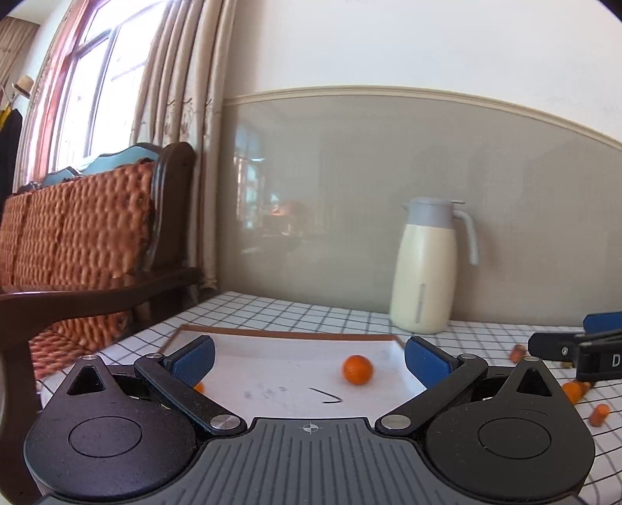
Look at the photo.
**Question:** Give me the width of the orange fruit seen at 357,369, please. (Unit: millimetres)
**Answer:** 38

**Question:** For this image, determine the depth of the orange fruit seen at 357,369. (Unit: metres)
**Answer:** 0.354

